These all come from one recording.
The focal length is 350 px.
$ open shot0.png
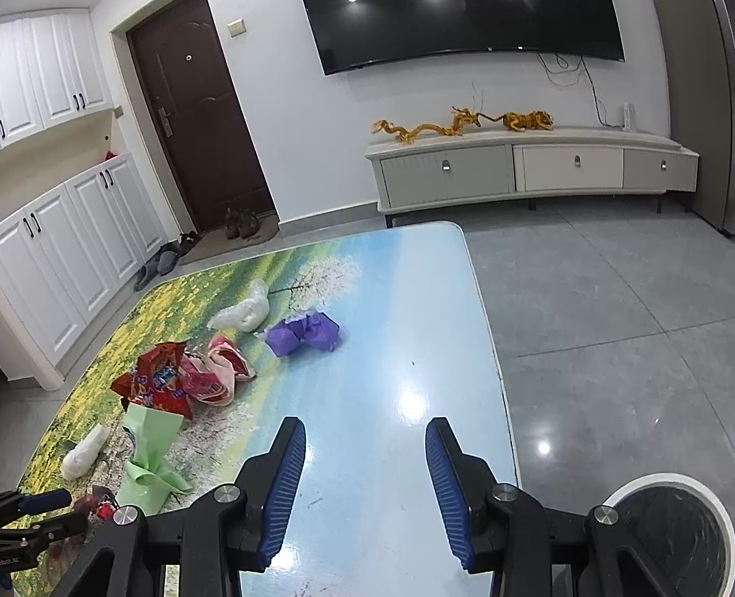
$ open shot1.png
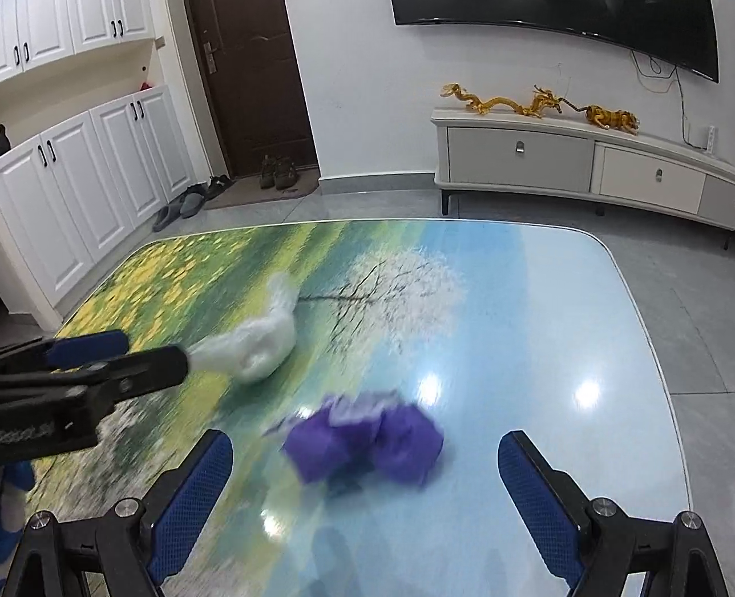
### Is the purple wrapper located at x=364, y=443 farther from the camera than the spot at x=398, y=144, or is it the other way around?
the spot at x=398, y=144

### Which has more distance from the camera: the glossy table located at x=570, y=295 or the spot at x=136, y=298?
the spot at x=136, y=298

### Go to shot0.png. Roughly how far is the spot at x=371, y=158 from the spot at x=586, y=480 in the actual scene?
around 1.38 m

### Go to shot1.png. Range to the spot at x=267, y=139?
around 2.25 m

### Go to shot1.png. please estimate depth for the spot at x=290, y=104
around 2.06 m

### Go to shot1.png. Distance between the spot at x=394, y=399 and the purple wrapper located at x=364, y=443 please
around 0.02 m

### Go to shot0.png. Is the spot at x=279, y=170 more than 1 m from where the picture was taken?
yes

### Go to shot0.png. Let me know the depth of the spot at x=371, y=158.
around 1.43 m

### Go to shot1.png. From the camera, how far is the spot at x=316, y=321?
around 0.24 m

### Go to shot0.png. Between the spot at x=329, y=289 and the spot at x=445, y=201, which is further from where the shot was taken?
the spot at x=445, y=201

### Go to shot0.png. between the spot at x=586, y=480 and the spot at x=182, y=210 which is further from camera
the spot at x=182, y=210

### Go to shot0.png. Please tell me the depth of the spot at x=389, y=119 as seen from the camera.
around 1.60 m

